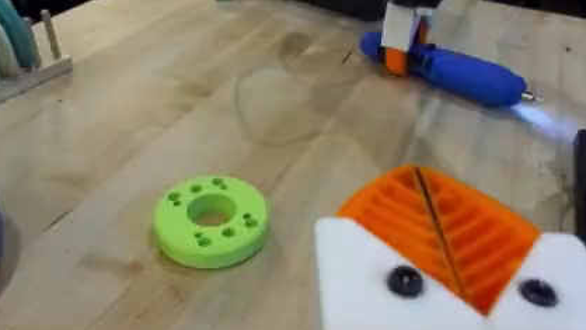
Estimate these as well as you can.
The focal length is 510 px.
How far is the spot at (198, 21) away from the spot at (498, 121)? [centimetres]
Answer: 43.9 centimetres
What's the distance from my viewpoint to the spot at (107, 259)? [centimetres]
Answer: 37.4 centimetres
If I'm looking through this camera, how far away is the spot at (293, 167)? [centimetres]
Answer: 47.5 centimetres
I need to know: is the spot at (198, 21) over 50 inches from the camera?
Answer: no
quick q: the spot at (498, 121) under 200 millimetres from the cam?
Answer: no
